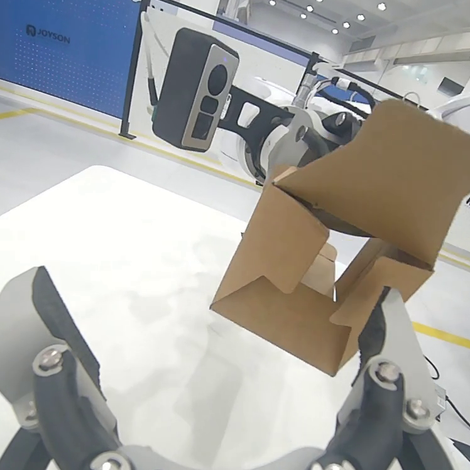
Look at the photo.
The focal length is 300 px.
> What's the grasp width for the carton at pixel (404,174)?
Close to 7.7 centimeters.
